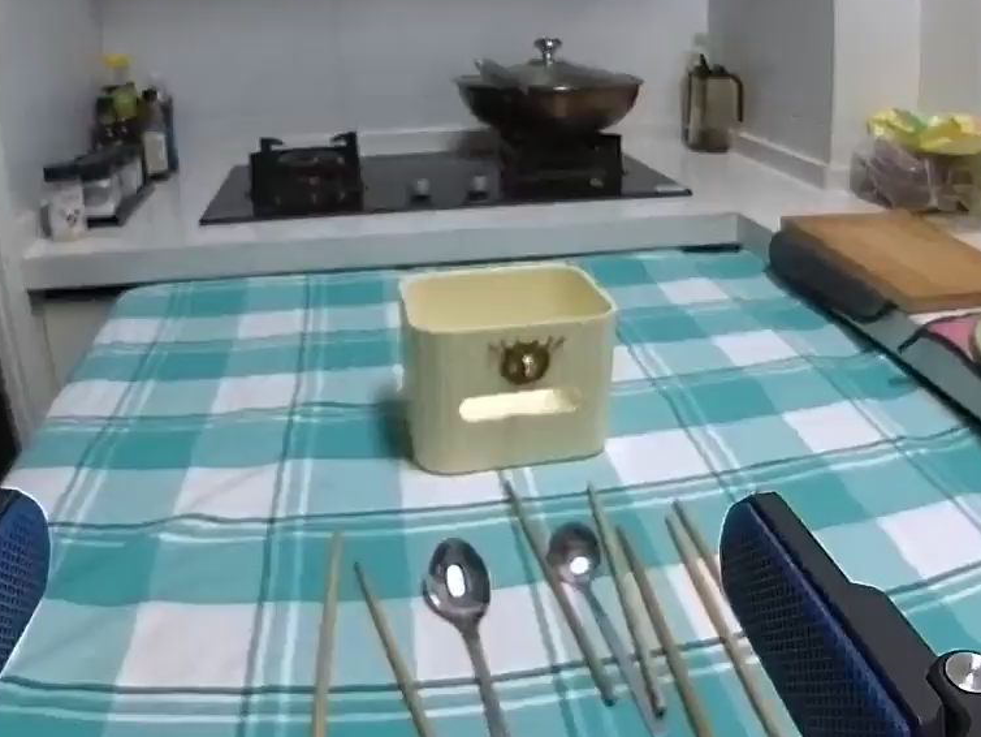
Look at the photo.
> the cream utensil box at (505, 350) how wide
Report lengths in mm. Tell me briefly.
I'd say 162 mm.
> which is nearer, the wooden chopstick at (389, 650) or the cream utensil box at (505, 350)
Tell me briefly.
It's the wooden chopstick.
